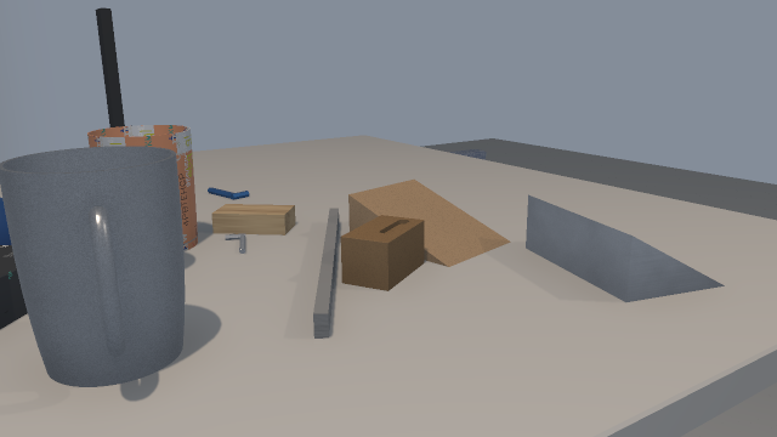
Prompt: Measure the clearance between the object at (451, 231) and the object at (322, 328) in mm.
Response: 12

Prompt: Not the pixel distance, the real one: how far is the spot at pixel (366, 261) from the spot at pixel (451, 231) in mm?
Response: 138

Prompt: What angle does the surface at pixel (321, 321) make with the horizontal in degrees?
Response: 90

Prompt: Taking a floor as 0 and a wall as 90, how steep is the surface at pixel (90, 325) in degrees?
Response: 86

